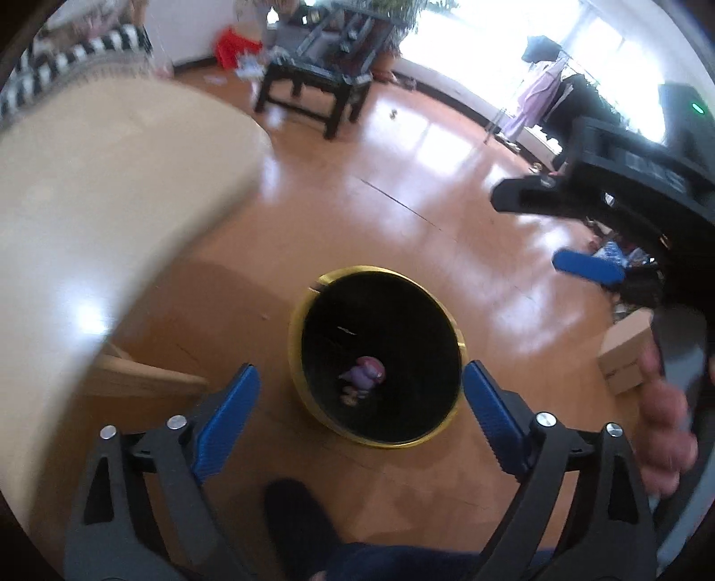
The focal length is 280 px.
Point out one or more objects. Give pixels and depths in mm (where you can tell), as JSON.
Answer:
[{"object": "pink-and-green cap", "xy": [364, 373], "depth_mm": 515}, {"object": "pale wooden table", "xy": [89, 201]}, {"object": "wooden floor", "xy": [401, 178], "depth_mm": 1079}]

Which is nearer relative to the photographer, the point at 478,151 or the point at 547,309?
the point at 547,309

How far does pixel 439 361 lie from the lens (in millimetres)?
419

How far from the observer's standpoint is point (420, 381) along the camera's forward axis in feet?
1.518

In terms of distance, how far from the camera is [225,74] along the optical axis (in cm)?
121.2

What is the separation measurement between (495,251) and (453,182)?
44.2 cm

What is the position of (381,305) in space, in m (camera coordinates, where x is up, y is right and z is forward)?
(-0.025, 0.037, 0.439)

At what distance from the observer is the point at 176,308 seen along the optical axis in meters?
0.499

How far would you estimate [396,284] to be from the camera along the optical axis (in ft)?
1.292

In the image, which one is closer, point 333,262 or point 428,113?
point 333,262

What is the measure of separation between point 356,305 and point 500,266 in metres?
0.830

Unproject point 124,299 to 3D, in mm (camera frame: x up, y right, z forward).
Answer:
(-4, -99, 85)

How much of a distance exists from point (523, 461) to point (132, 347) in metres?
0.632

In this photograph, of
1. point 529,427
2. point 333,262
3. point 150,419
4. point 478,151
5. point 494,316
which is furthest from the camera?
point 478,151

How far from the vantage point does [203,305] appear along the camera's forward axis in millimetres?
527

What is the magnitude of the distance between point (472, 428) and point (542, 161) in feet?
10.121

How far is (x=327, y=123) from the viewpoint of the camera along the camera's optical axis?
993 mm

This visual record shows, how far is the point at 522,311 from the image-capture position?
0.930 m
